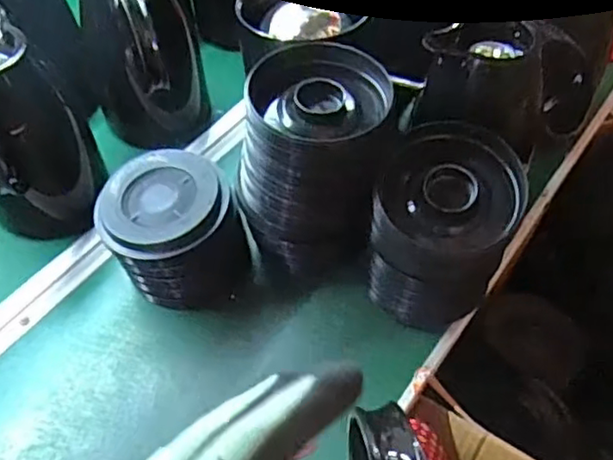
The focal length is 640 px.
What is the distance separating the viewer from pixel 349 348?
598 millimetres

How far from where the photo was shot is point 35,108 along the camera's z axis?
63.4cm

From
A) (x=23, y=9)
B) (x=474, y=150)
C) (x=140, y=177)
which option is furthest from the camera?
(x=23, y=9)

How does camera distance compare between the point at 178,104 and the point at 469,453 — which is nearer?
the point at 469,453

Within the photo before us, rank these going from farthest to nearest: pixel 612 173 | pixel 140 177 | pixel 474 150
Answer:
1. pixel 612 173
2. pixel 140 177
3. pixel 474 150

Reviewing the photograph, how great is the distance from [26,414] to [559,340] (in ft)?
1.785

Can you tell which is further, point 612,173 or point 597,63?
point 612,173

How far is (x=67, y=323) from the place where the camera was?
0.622 metres

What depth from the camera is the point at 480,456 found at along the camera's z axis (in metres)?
0.578

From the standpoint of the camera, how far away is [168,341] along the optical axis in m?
0.609

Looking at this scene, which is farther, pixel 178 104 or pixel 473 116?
pixel 178 104

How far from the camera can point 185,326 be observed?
621mm

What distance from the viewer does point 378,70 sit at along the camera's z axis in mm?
539

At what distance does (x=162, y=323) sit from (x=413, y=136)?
29.9 centimetres

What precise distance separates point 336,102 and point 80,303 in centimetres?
32.5

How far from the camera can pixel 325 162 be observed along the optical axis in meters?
0.582

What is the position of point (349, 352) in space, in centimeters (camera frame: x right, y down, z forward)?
(4.1, 11.5, 59.5)

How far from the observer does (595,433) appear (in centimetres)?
78.8

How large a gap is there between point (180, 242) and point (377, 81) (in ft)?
0.721

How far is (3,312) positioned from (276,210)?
0.942 feet

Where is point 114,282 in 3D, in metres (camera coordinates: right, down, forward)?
(-0.196, 0.054, 0.649)

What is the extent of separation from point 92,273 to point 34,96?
0.186 metres

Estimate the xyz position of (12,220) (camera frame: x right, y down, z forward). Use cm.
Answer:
(-30.1, -0.9, 65.2)
